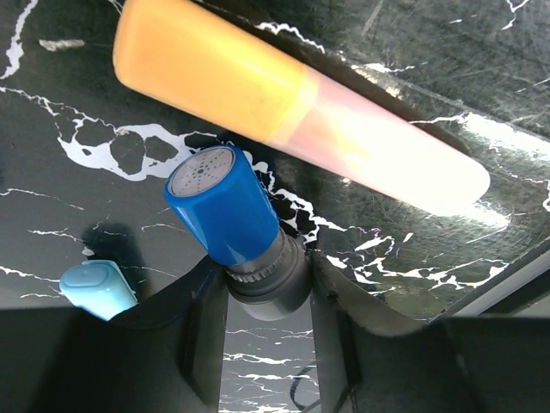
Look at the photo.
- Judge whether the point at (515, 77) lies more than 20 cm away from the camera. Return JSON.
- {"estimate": false}
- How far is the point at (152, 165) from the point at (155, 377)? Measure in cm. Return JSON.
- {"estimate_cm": 7.6}
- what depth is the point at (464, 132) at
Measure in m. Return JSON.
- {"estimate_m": 0.110}
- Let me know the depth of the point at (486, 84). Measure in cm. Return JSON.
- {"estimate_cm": 9.9}
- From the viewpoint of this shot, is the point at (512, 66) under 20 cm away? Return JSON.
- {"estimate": true}
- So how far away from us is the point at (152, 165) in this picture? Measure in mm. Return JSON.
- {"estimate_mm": 115}
